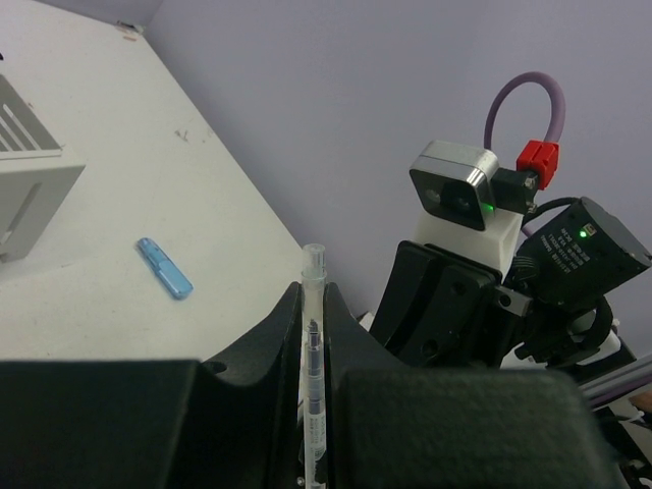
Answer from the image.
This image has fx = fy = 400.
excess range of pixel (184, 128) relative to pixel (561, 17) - 12.4 cm
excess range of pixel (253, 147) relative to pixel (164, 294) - 32.4 cm
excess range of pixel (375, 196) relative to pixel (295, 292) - 57.5 cm
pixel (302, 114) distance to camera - 72.7 cm
